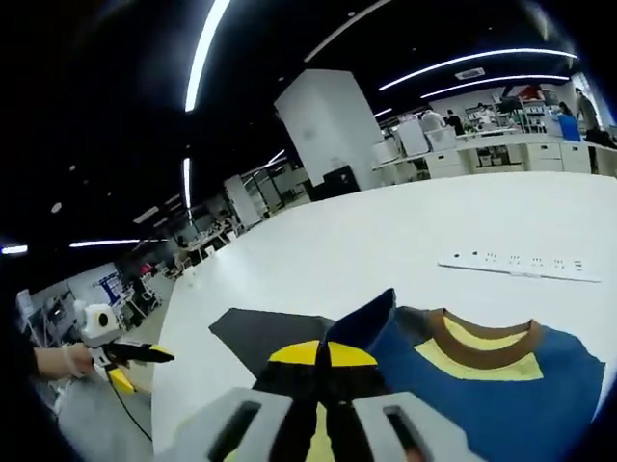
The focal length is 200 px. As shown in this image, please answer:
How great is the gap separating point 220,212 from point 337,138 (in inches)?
177.68

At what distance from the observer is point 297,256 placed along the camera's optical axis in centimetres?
60.3

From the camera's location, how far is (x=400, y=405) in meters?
0.050

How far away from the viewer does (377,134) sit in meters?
2.713

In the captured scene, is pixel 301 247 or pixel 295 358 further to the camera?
pixel 301 247

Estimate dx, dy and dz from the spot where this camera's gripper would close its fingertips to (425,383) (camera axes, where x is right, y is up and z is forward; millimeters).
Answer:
(84, -67, 5)

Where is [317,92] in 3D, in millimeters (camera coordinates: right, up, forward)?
(-21, 2035, 2124)

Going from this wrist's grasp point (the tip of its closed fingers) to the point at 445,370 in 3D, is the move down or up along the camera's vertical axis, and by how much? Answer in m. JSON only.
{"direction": "down", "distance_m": 0.061}

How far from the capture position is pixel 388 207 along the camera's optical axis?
2.169 feet

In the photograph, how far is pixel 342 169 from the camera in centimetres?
242.3

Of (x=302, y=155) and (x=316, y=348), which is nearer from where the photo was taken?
(x=316, y=348)

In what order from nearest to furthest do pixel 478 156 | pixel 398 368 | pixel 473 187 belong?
1. pixel 398 368
2. pixel 473 187
3. pixel 478 156

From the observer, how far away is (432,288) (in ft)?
0.833

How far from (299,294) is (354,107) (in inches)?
119.78

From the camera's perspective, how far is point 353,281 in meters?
0.360

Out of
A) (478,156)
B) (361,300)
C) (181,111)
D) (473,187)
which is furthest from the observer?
(478,156)

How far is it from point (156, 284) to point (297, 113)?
280.2 cm

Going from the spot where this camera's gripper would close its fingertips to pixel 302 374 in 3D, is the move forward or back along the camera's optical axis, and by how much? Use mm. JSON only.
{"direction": "back", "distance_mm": 55}

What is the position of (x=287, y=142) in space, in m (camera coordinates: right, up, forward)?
(-0.587, 1.941, 3.417)

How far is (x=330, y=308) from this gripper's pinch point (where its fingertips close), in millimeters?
195

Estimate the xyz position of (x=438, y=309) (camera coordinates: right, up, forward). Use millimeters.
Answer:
(139, -73, 200)

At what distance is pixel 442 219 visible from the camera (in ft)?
1.361

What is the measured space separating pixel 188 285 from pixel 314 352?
41.54 inches

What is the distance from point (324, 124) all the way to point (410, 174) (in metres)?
1.964

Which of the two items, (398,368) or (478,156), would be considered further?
(478,156)

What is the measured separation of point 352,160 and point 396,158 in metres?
0.576

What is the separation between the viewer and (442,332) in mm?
171
